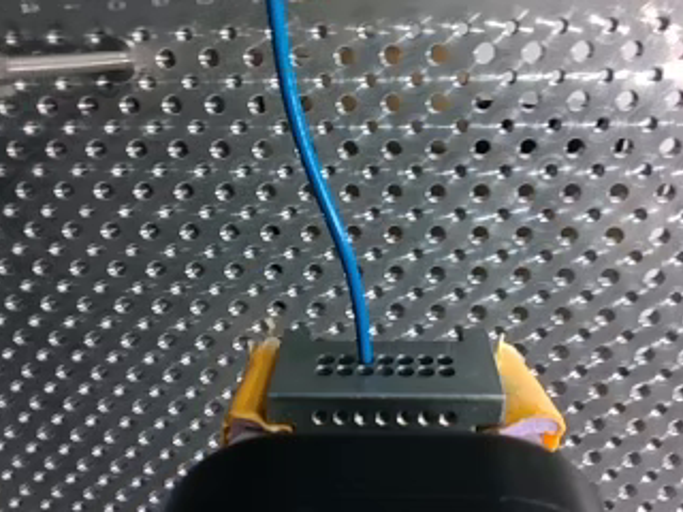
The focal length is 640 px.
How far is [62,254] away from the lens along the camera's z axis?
33.3cm

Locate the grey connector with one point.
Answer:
(385,382)

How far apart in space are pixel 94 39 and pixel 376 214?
147 mm

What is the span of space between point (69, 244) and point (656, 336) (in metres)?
0.291

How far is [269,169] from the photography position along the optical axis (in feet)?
0.992

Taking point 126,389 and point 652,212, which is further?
point 126,389

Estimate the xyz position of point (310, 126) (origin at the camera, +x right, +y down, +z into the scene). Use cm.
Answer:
(-1.4, -5.8, 29.3)

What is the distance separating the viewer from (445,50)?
274 mm

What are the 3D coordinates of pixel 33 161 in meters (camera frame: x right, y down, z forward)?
(-0.147, -0.045, 0.319)

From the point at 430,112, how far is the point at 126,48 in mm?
137

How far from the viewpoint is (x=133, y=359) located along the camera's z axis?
0.347m

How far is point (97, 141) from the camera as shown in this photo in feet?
1.025

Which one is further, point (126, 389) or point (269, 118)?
point (126, 389)

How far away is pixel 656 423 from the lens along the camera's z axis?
31.4cm

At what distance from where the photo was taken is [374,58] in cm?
28.0

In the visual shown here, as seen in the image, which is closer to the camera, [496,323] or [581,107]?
[581,107]

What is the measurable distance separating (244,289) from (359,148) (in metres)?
0.092

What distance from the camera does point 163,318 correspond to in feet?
1.104

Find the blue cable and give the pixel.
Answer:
(321, 182)
